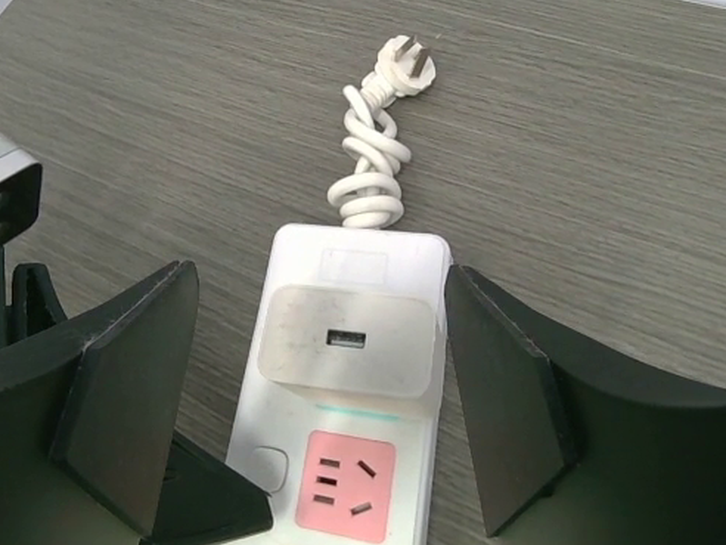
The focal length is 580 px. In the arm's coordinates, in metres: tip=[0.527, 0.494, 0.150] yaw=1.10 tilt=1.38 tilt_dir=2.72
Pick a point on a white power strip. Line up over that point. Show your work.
White power strip: at (335, 424)
Where the gripper would land: (344, 317)
Gap right in the image ≈ -0.015 m
Gap up in the image ≈ -0.022 m
Image right, in the arm's axes = (cos(yaw), sin(yaw)) = (cos(1.10), sin(1.10)) = (0.454, 0.891)
Image up, in the arm's axes = (-sin(yaw), cos(yaw)) = (-0.891, 0.454)
Move = gap right × image right + gap up × image up = -0.015 × (0.454, 0.891) + (-0.022) × (-0.891, 0.454) = (0.013, -0.023) m
Goal = tip + move = (0.527, 0.494) + (0.013, -0.023) = (0.540, 0.471) m
Length of the move = √(0.013² + (-0.023)²) = 0.026 m
Lined up to begin with (within 0.02 m)? 0.026 ≥ 0.02, so no
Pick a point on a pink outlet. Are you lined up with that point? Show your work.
Pink outlet: at (348, 468)
Where the gripper would land: (344, 317)
Gap right in the image ≈ -0.011 m
Gap up in the image ≈ -0.038 m
Image right, in the arm's axes = (cos(yaw), sin(yaw)) = (cos(1.10), sin(1.10)) = (0.454, 0.891)
Image up, in the arm's axes = (-sin(yaw), cos(yaw)) = (-0.891, 0.454)
Move = gap right × image right + gap up × image up = -0.011 × (0.454, 0.891) + (-0.038) × (-0.891, 0.454) = (0.029, -0.027) m
Goal = tip + move = (0.527, 0.494) + (0.029, -0.027) = (0.556, 0.467) m
Length of the move = √(0.029² + (-0.027)²) = 0.040 m
Lined up (within 0.02 m)? 0.040 ≥ 0.02, so no
